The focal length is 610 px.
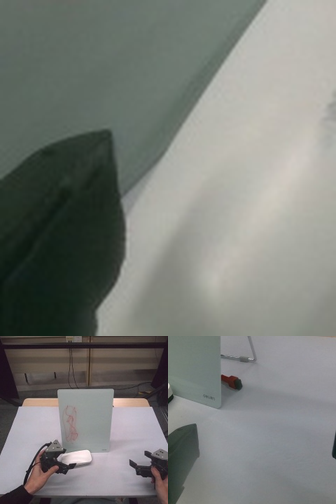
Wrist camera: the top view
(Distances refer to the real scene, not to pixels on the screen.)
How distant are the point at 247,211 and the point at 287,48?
47 mm

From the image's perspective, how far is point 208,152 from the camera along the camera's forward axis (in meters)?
0.146

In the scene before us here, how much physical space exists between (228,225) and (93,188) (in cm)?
5.6

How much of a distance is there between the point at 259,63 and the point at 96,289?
0.087 m

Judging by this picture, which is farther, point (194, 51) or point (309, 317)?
point (194, 51)

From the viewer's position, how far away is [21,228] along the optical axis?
2.92 inches

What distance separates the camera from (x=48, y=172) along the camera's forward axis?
86 mm

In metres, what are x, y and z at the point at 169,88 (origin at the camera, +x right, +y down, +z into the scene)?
(0.001, -0.021, 0.163)

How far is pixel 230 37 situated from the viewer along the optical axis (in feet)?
0.565

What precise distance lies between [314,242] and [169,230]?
0.032m

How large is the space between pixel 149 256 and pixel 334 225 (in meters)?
0.041

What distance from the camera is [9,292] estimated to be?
70 mm

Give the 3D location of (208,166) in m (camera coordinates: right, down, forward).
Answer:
(0.010, 0.000, 0.144)

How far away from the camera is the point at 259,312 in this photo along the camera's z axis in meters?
0.128

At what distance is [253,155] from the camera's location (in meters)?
0.143

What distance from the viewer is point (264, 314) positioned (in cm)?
12.8

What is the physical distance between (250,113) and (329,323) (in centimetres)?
5.3

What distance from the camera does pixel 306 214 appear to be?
0.444ft

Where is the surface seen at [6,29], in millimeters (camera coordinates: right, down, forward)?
(-31, -28, 128)
